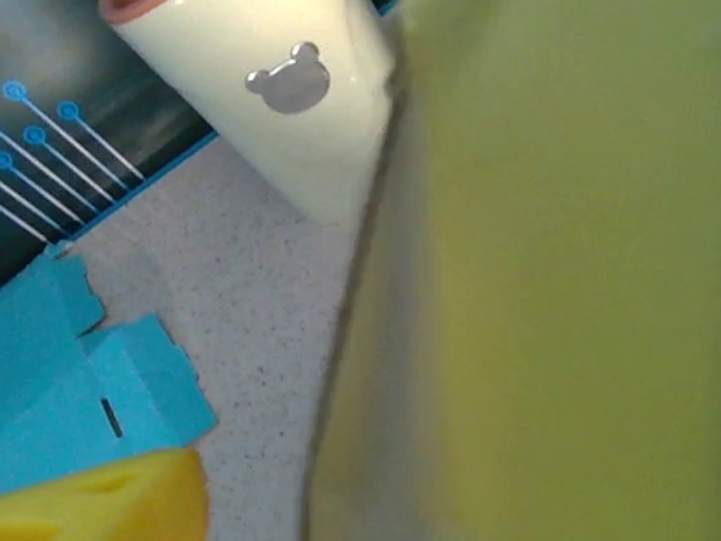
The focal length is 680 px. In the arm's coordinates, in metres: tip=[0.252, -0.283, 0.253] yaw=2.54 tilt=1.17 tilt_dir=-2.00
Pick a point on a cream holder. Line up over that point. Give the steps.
Cream holder: pixel (301, 181)
Going straight down, the gripper lands: below the picture
Offset right in the picture ≈ -0.174 m
Offset up in the picture ≈ 0.282 m
Picture right, in the arm's axes = (cos(yaw), sin(yaw)) = (cos(2.54), sin(2.54)) = (-0.824, 0.566)
Picture up, in the arm's axes = (-sin(yaw), cos(yaw)) = (-0.566, -0.824)
Move = offset right × picture right + offset up × picture up = -0.174 × (-0.824, 0.566) + 0.282 × (-0.566, -0.824) = (-0.016, -0.331) m
Goal = tip + move = (0.252, -0.283) + (-0.016, -0.331) = (0.236, -0.614) m
Length of the move = √((-0.016)² + (-0.331)²) = 0.331 m
Already lined up (within 0.02 m)? 0.331 ≥ 0.02, so no
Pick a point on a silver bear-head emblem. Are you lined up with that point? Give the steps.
Silver bear-head emblem: pixel (289, 84)
Going straight down, the gripper lands: below the picture
Offset right in the picture ≈ -0.141 m
Offset up in the picture ≈ 0.287 m
Picture right, in the arm's axes = (cos(yaw), sin(yaw)) = (cos(2.54), sin(2.54)) = (-0.824, 0.566)
Picture up, in the arm's axes = (-sin(yaw), cos(yaw)) = (-0.566, -0.824)
Move = offset right × picture right + offset up × picture up = -0.141 × (-0.824, 0.566) + 0.287 × (-0.566, -0.824) = (-0.046, -0.316) m
Goal = tip + move = (0.252, -0.283) + (-0.046, -0.316) = (0.206, -0.599) m
Length of the move = √((-0.046)² + (-0.316)²) = 0.319 m
Lined up (within 0.02 m)? 0.319 ≥ 0.02, so no
